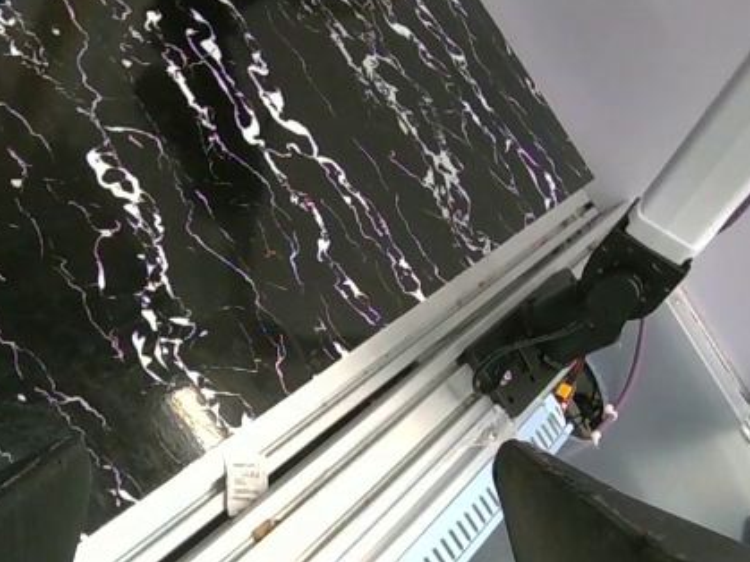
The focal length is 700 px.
### How far does the metal rail @ (323, 525) sit from the gripper fingertips? In centimeters, please. A rough figure will do.
31 cm

